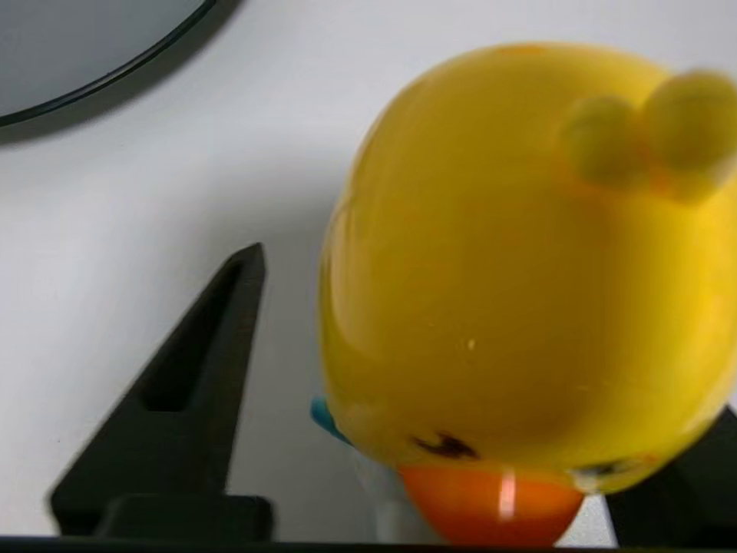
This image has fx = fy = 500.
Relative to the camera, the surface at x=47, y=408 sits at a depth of 0.15 m.
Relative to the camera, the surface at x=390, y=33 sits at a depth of 0.20 m.
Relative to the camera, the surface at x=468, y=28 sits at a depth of 0.20 m.
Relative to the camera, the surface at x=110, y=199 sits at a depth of 0.17 m.
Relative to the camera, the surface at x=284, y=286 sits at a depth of 0.16 m.
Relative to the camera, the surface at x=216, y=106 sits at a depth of 0.19 m.
